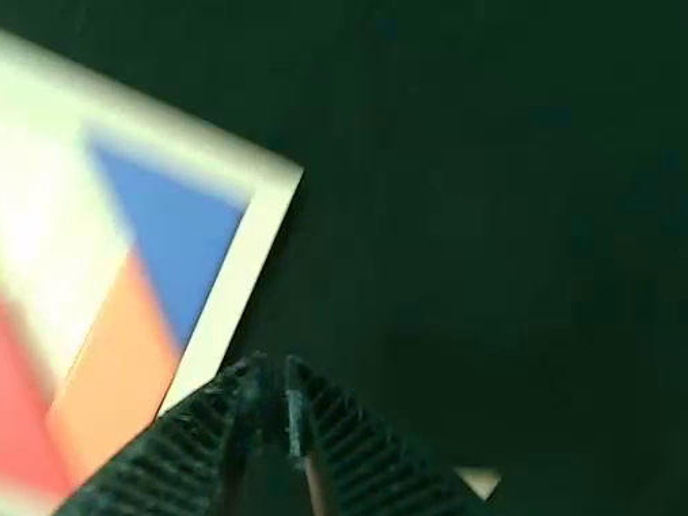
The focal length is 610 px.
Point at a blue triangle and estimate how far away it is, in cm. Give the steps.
Pixel: (183, 223)
Edges: (138, 243), (230, 202)
Size in the image = √((230 - 138)² + (243 - 202)²) = 101 px
Actual size ≈ 2.7 cm
Distance from the camera = focal length × actual size / size in the image = 610 × 2.7 / 101 = 16.3 cm
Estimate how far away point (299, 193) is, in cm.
18.0
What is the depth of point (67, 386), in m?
0.163
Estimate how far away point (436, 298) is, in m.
0.188
